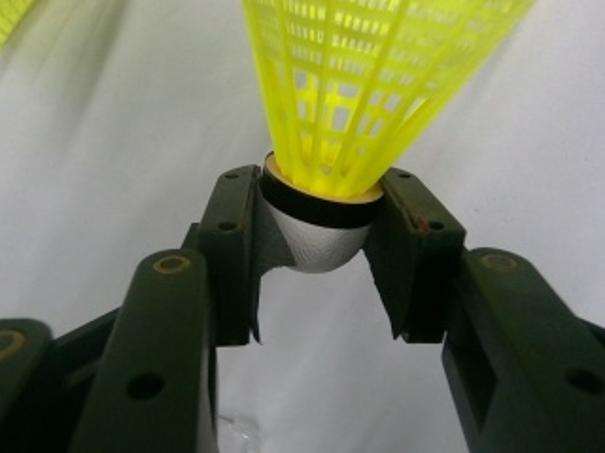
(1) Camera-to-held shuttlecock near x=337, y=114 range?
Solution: 8.4 centimetres
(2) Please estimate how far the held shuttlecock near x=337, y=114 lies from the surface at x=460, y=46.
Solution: 2.5 centimetres
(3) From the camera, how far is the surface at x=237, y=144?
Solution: 14.2 centimetres
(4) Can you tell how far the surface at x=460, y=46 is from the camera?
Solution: 7.1 centimetres
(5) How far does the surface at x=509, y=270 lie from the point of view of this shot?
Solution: 7.7 centimetres
